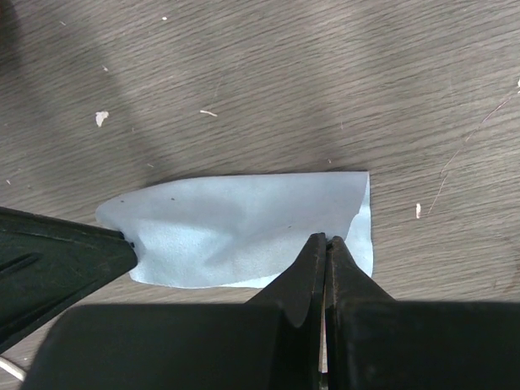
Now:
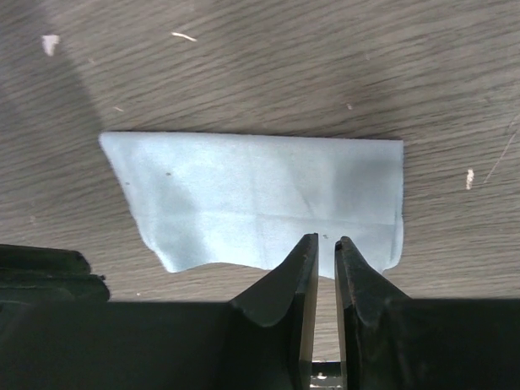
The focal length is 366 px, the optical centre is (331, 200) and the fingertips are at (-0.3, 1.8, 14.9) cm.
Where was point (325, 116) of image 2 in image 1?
[312, 168]
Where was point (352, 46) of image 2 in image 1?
[331, 120]
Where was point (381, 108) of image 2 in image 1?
[353, 162]
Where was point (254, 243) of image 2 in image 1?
[243, 260]
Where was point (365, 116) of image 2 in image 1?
[342, 167]
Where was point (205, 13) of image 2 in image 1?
[225, 98]
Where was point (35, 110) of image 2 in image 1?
[78, 167]
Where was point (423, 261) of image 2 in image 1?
[389, 276]
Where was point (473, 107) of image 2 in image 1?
[416, 160]
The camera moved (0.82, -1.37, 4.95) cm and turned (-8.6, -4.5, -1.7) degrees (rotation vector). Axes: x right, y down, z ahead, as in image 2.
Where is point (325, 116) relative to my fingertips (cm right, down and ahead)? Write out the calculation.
Match in image 1: (312, 168)
Lens distortion: small
With the camera's turn undone = (312, 168) rotated by (8.6, 4.5, 1.7) degrees = (343, 111)
Shift in x = 343 − 325 = 18 px
Pixels from centre = 343 − 331 = 12 px
Depth = (focal length × move right − pixels from centre × move ahead) ÷ shift = (366 × 0.82 − 12 × 4.95) ÷ 18 = (300.12 − 59.4) ÷ 18 = 240.72 ÷ 18 = 13.4 cm
Right of the camera = (x − centre x) × depth ÷ focal length = (325 − 331) × 13.4 ÷ 366 = -0.2 cm
Down from the camera = (y − centre y) × depth ÷ focal length = (116 − 200) × 13.4 ÷ 366 = -3.1 cm
From the fingertips = (right, down, depth) − fingertips = (-0.2, -3.1, 13.4) − (-0.3, 1.8, 14.9) = (0.1, -4.9, -1.5) cm
Between the fingers? no
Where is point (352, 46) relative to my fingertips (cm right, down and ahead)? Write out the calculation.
Match in image 1: (331, 120)
Lens distortion: small
With the camera's turn undone = (331, 120) rotated by (8.6, 4.5, 1.7) degrees = (364, 60)
Shift in y = 60 − 46 = 14 px
Pixels from centre = 60 − 200 = -140 px
Depth = (focal length × move down − pixels from centre × move ahead) ÷ shift = (366 × (-1.37) − (-140) × 4.95) ÷ 14 = (-501.42 − (-693)) ÷ 14 = 191.58 ÷ 14 = 13.7 cm
Right of the camera = (x − centre x) × depth ÷ focal length = (352 − 331) × 13.7 ÷ 366 = 0.8 cm
Down from the camera = (y − centre y) × depth ÷ focal length = (46 − 200) × 13.7 ÷ 366 = -5.8 cm
From the fingertips = (right, down, depth) − fingertips = (0.8, -5.8, 13.7) − (-0.3, 1.8, 14.9) = (1.1, -7.6, -1.2) cm
Between the fingers? no
